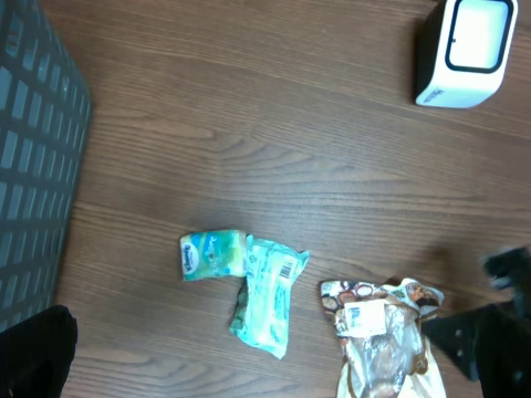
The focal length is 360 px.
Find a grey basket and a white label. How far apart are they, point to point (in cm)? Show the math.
Grey basket: at (1, 95), depth ≈ 24.4 cm
White label: at (365, 315), depth ≈ 42.5 cm
Difference across the image ≈ 36.5 cm
Depth difference = 42.5 − 24.4 = 18.1 cm
Straight-line distance = √(difference across the image² + depth difference²) = √(36.5² + 18.1²) = 40.7 cm
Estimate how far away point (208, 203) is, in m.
0.447
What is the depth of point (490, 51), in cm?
42.1
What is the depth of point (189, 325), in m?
0.436
